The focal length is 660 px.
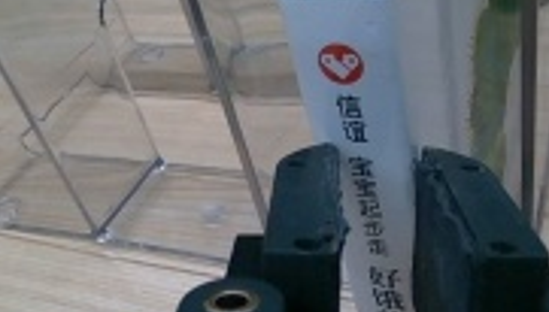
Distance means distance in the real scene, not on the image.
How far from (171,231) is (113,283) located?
29 mm

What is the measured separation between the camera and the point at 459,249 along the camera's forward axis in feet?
0.258

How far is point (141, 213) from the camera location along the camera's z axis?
27.1 cm

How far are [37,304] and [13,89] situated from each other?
8.5cm

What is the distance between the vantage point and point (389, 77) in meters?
0.092

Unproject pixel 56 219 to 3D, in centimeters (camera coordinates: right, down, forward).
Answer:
(-9.1, 2.7, 28.5)

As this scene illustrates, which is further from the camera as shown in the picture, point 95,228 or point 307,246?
point 95,228

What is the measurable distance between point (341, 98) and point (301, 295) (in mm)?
34

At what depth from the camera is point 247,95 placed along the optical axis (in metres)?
0.185

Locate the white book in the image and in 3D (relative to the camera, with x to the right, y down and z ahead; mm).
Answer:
[395, 195], at (20, 7, 108)

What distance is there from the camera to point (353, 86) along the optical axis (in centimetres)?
9.5

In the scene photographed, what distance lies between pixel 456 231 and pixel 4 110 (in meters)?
0.275

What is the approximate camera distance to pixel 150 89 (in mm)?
350

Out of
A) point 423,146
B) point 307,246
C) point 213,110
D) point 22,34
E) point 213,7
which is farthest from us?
point 213,110

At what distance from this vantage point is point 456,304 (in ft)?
0.262

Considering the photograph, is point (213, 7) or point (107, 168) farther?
point (107, 168)

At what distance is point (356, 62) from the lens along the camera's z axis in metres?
0.092

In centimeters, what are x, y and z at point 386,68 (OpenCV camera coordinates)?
(1.6, -1.2, 9.2)
